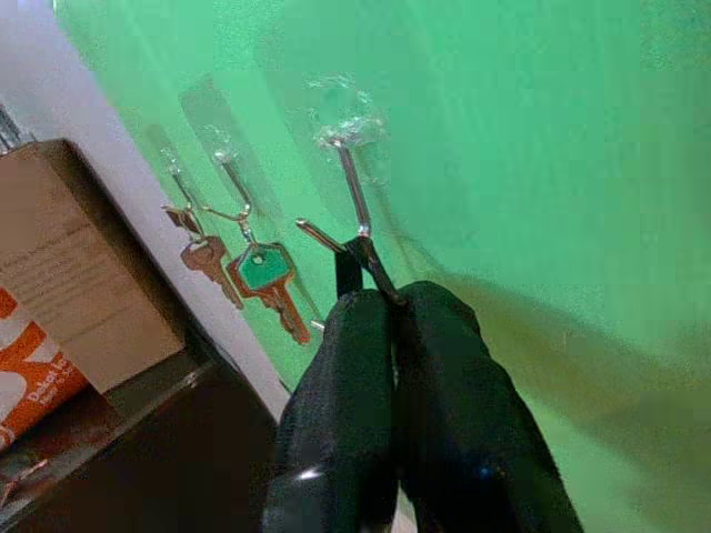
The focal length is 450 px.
From the viewpoint of this shot, is the surface at [418, 292] under 4 cm away?
A. Yes
B. No
B
From the viewpoint of this shot, is the surface at [117, 309] under 200 cm away?
A. Yes
B. No
A
From the viewpoint of this shot, is the surface at [24, 496] under 90 cm away?
A. No
B. Yes
B
From the viewpoint of this shot, is the surface at [51, 249] under 200 cm away?
A. No
B. Yes
B
From the viewpoint of this shot, is the surface at [283, 441] under 3 cm away?
A. No
B. Yes
A
From the viewpoint of this shot, is the surface at [502, 185] under 5 cm away?
A. Yes
B. No
B
What's the distance to the surface at [61, 185] from the camera position?
A. 37 cm
B. 66 cm
C. 21 cm
B
